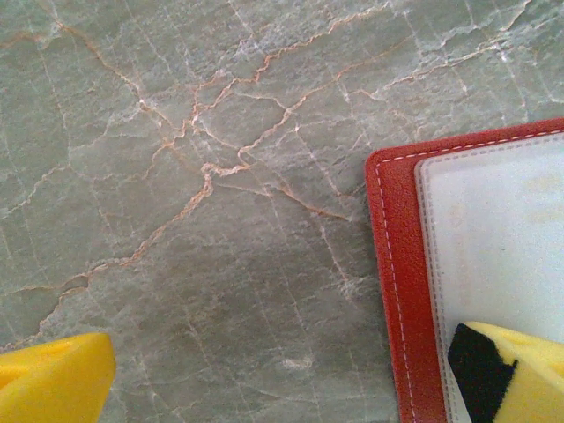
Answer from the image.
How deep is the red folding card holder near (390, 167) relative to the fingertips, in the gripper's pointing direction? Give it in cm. 2.3 cm
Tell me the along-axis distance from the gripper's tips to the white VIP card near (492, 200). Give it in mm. 12 mm
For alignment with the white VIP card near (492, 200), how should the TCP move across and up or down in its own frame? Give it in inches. 2.1 in right and 1.4 in up
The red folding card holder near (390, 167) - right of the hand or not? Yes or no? yes
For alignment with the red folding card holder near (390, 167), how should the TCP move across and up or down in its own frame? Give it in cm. 3.0 cm right and 4.1 cm up
